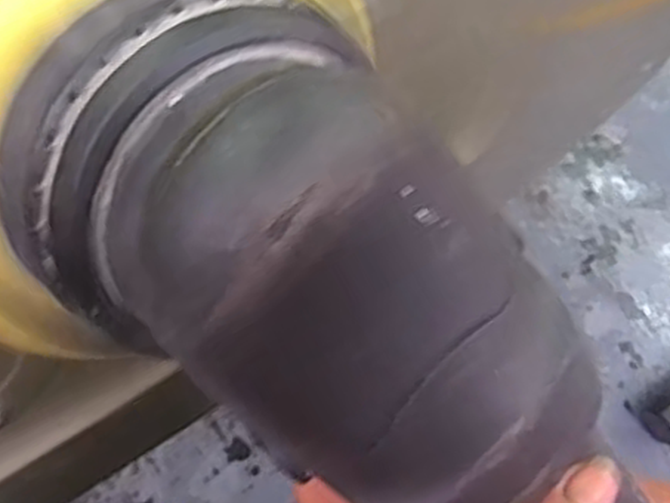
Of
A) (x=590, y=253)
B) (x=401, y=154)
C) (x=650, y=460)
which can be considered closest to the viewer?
(x=401, y=154)

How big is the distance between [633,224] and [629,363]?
0.973ft

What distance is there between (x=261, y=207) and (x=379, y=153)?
0.026 m

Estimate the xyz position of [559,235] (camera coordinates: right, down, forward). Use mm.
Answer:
(451, -31, 1776)

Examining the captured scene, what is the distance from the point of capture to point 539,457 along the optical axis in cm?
22.4

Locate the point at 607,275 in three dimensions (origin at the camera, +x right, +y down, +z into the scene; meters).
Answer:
(0.536, 0.048, 1.747)

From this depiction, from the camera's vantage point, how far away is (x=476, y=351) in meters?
0.198

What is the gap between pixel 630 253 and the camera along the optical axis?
1772 mm

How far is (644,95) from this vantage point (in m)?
1.928

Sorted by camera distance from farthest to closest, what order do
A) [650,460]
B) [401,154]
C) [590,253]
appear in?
[590,253] → [650,460] → [401,154]

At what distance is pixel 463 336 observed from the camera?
0.641ft

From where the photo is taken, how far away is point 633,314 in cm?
172.3

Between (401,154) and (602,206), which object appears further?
(602,206)

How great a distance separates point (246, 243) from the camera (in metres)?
0.151

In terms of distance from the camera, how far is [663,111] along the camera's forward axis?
1.907 m

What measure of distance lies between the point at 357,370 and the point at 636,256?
1693 mm

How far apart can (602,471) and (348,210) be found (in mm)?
146

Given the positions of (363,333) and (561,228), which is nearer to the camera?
(363,333)

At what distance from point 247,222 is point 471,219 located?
0.058m

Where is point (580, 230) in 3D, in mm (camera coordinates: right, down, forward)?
(495, -43, 1785)

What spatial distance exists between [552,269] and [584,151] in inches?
10.95

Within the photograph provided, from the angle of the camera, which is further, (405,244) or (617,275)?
(617,275)

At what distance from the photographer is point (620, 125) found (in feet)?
6.178
